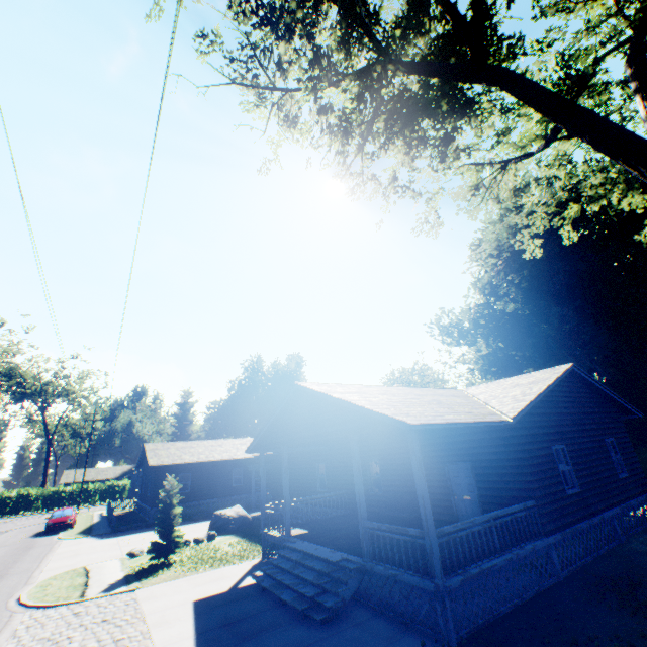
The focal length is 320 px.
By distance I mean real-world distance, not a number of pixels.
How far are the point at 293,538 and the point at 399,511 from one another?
16.5 feet

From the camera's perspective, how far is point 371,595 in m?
9.59

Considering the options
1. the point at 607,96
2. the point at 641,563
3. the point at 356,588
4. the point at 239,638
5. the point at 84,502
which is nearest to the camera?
the point at 239,638

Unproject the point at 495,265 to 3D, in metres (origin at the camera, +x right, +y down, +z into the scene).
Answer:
(12.98, -4.38, 24.36)

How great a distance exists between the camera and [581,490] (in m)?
11.8

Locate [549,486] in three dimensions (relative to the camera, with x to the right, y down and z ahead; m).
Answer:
(7.56, 5.46, 10.83)

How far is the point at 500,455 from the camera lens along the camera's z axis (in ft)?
36.9

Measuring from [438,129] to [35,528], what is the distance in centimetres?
4455

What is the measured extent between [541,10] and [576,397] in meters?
14.1

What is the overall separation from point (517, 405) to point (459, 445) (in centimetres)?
283

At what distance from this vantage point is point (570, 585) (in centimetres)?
906

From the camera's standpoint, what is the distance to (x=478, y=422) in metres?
9.15

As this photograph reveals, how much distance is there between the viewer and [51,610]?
1067 cm

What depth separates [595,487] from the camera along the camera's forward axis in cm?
1248

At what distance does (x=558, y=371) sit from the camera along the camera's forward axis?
13586 mm

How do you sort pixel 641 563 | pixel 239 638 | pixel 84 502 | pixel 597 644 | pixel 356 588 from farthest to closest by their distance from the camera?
pixel 84 502
pixel 641 563
pixel 356 588
pixel 239 638
pixel 597 644

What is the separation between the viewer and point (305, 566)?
10477mm

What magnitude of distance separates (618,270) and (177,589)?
3623cm

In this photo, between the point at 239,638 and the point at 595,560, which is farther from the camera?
the point at 595,560

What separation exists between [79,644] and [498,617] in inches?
414

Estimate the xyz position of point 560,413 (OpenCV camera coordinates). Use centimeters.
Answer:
(961, 367, 1311)

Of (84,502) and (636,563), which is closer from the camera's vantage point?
(636,563)

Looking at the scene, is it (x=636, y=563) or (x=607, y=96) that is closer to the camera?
(x=636, y=563)
